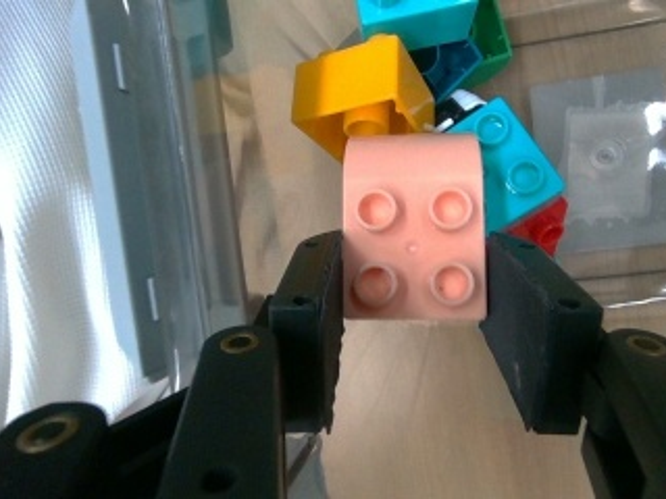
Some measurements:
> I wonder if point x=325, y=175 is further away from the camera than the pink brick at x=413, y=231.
yes
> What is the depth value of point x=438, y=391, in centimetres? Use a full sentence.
From the lens, point x=438, y=391 is about 20.3 centimetres away.
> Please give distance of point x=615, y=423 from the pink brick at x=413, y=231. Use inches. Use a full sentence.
In the real scene, point x=615, y=423 and the pink brick at x=413, y=231 are separated by 2.1 inches, point to point.
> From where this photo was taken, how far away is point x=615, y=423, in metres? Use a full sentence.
Point x=615, y=423 appears at a camera distance of 0.063 metres.
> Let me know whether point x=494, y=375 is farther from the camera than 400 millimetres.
no
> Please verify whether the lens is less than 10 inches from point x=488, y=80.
yes
